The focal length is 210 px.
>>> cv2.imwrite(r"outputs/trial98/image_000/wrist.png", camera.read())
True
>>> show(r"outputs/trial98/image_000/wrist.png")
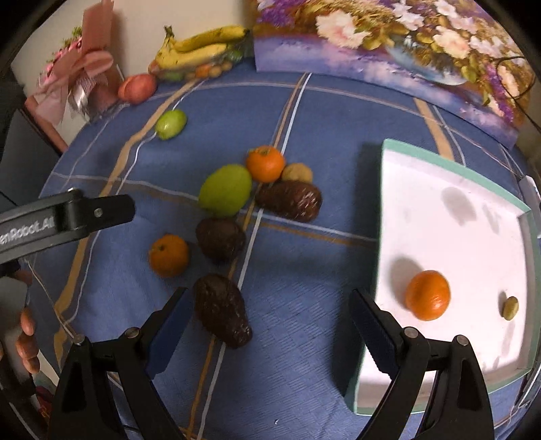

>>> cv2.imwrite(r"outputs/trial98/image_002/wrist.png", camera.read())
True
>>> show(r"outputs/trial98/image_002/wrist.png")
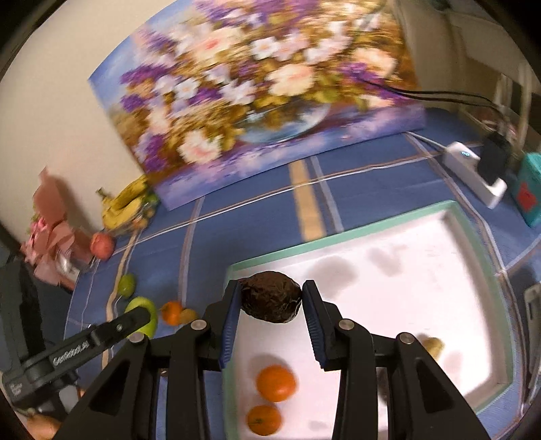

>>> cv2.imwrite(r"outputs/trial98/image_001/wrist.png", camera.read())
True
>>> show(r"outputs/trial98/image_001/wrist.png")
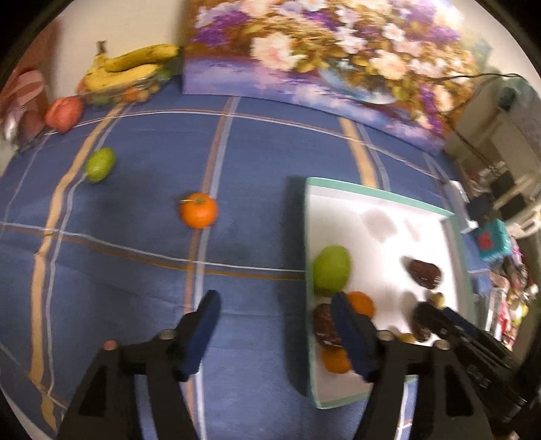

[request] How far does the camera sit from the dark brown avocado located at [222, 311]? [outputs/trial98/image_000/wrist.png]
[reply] about 12.5 centimetres
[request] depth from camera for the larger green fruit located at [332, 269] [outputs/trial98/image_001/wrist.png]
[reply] about 17.2 centimetres
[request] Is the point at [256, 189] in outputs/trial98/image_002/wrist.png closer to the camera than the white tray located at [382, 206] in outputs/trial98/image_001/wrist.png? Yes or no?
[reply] no
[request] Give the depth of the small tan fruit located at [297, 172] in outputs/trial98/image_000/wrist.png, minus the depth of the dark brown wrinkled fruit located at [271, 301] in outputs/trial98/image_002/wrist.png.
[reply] 5.6 centimetres
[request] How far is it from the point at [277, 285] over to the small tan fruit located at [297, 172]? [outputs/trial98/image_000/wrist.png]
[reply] about 9.3 centimetres
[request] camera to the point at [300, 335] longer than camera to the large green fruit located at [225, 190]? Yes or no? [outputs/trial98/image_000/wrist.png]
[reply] no
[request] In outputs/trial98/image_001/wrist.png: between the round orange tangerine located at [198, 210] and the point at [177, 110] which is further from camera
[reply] the point at [177, 110]
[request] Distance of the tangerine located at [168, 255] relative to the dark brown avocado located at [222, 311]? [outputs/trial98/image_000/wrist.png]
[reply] about 6.2 centimetres
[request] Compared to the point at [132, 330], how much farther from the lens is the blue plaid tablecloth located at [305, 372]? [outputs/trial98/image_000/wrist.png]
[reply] about 6.0 centimetres
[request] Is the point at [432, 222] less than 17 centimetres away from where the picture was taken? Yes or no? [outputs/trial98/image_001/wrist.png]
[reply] no
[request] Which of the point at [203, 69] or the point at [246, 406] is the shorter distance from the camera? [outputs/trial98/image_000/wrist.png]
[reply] the point at [246, 406]
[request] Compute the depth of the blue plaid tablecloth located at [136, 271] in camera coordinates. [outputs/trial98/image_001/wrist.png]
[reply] about 16.8 centimetres
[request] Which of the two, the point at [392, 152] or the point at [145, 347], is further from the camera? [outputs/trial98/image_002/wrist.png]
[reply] the point at [392, 152]
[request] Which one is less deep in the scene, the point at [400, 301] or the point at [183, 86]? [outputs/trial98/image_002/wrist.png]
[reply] the point at [400, 301]
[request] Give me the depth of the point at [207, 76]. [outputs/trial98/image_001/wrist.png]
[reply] about 26.1 centimetres
